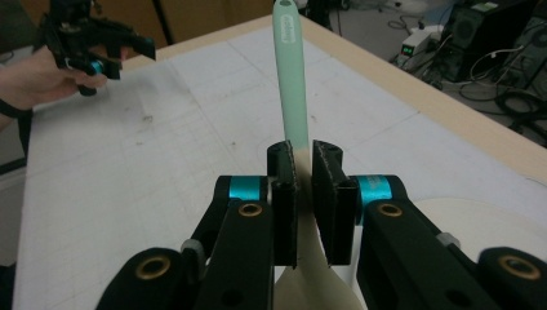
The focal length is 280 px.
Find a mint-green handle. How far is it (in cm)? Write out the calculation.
Position in the image: (288, 29)
Edge pixels: (278, 75), (304, 73)
Span in the image = sqrt((304 - 278)^2 + (75 - 73)^2) = 26 px
Real span: about 1.1 cm
Distance = focal length * real span / span in the image = 280 * 1.1 / 26 = 11.8 cm
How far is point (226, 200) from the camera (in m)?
0.083
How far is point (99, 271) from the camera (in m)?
0.273
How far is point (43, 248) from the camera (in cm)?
29.6
